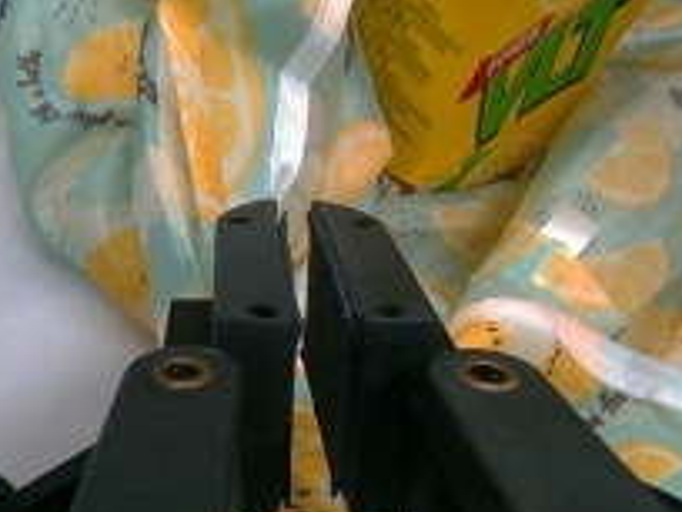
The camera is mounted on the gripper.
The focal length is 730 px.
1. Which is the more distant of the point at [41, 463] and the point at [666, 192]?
The point at [666, 192]
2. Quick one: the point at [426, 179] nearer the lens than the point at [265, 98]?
No
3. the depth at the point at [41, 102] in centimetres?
Roughly 16.3 centimetres
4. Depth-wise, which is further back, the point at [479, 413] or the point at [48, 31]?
The point at [48, 31]
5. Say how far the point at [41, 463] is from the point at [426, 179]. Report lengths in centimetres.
Roughly 12.6 centimetres
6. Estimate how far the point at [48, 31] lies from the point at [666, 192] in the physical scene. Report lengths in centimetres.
Roughly 16.1 centimetres
